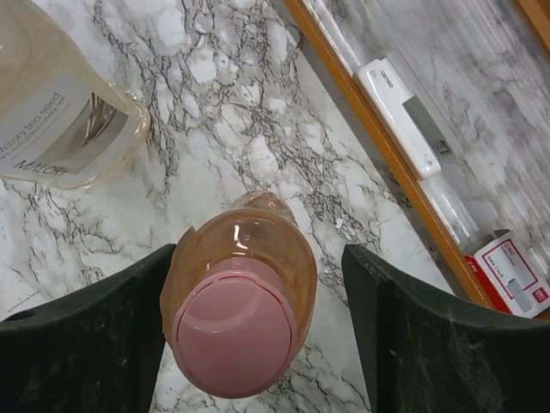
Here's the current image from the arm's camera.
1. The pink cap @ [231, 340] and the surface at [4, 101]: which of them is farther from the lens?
the surface at [4, 101]
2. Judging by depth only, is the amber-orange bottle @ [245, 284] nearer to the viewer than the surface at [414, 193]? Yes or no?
yes
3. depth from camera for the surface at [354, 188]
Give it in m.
0.288 metres
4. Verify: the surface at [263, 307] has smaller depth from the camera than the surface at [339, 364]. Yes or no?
yes
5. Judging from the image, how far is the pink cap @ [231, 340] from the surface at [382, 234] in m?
0.232 metres
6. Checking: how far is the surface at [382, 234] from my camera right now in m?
0.288 metres
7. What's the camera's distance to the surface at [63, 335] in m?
0.067 metres
